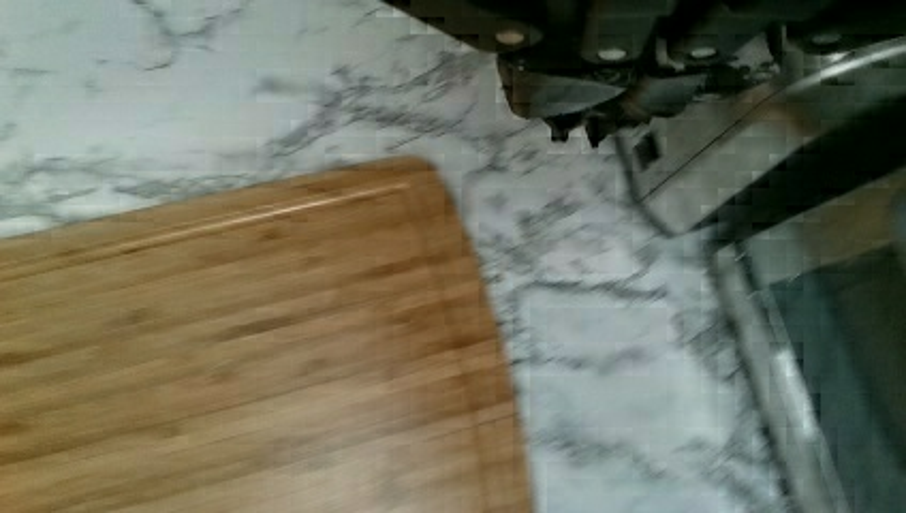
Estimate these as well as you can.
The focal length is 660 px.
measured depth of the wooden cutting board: 37.8 centimetres
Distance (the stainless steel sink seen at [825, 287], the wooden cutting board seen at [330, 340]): 28.7 centimetres
